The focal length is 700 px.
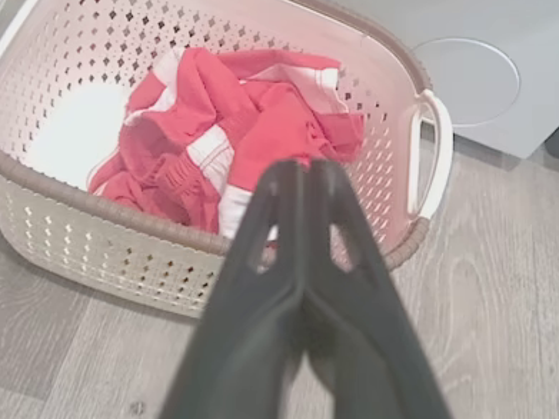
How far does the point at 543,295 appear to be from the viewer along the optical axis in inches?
25.96

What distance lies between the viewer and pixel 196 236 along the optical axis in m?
0.40

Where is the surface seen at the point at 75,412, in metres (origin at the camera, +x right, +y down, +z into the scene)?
(-0.135, 0.134, 0.488)

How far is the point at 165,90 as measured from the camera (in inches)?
22.53

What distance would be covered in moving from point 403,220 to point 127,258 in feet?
0.59

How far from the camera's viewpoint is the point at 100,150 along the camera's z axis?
587 mm

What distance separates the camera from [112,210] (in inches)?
15.32

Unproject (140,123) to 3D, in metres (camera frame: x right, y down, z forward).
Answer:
(-0.104, -0.066, 0.537)

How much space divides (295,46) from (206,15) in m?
0.08

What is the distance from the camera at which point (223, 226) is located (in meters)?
0.41

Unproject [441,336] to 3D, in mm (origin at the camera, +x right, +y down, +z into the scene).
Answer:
(139, 108, 604)

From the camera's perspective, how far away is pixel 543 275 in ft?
2.20

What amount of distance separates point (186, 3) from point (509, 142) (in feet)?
1.14

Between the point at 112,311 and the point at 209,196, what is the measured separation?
0.508 feet

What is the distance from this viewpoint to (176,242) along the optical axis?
39.9 cm

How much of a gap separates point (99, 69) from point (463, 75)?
0.33 meters

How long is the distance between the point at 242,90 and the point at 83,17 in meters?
0.14

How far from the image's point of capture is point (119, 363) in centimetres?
51.2
